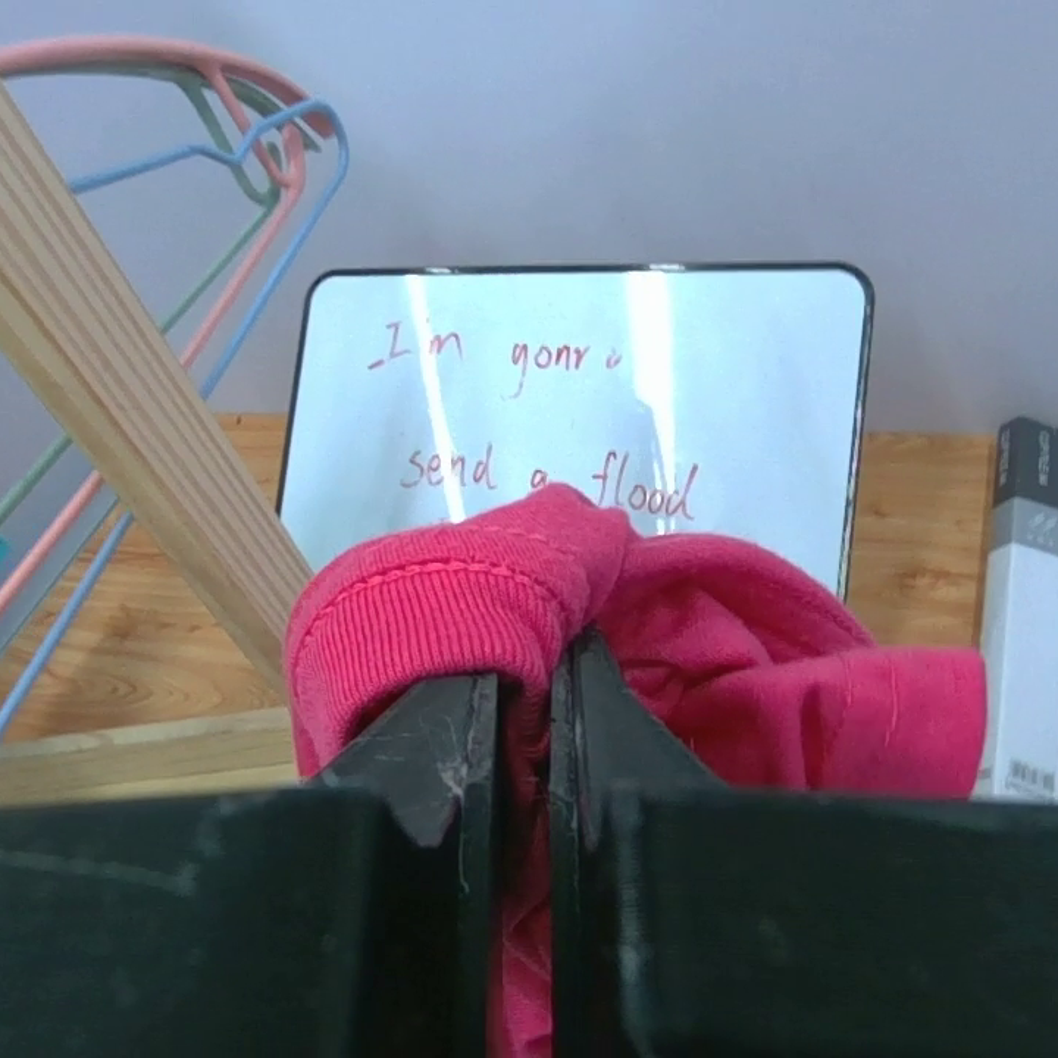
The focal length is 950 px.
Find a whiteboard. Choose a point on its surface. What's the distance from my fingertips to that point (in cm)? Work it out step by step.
Where the fingertips would meet: at (533, 634), depth ≈ 14.9 cm
Whiteboard: at (644, 384), depth ≈ 63.2 cm
Forward = object depth - fingertip depth = 63.2 - 14.9 = 48.3 cm
Right of the fingertips ≈ 7.2 cm
Down from the fingertips ≈ -11.1 cm
Straight-line distance = √(forward² + right² + down²) = √(48.3² + 7.2² + (-11.1)²) = 50.1 cm
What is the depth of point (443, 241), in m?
0.758
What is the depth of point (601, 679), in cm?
11.1
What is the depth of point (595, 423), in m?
0.641
